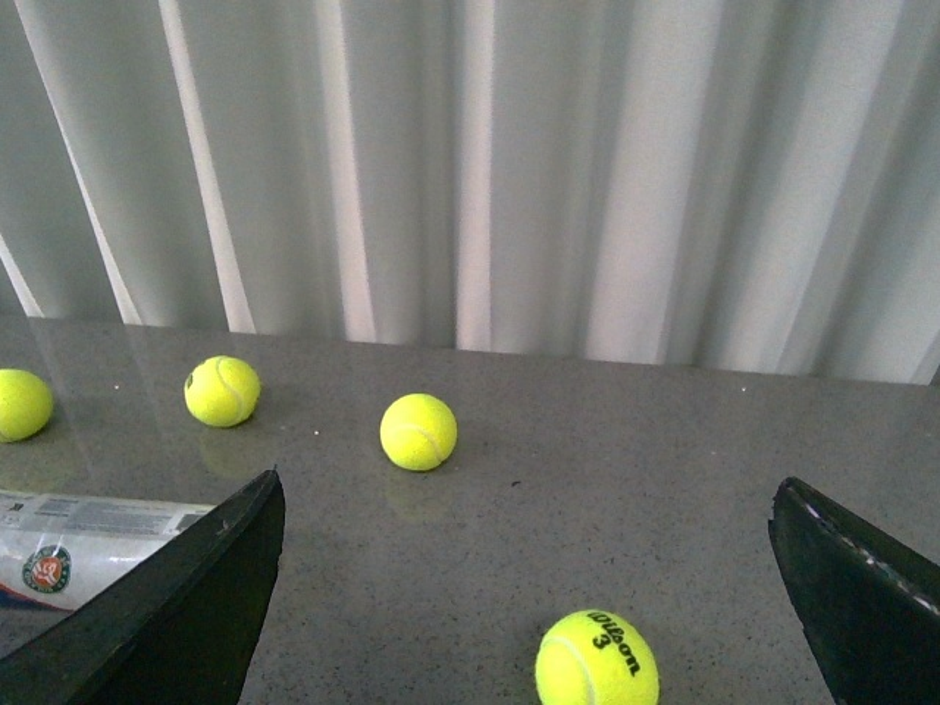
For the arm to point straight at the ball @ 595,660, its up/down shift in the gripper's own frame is 222 millimeters down.
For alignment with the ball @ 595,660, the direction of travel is right.
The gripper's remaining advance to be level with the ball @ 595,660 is 111 millimeters.
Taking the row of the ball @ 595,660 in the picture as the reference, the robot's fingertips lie above it.
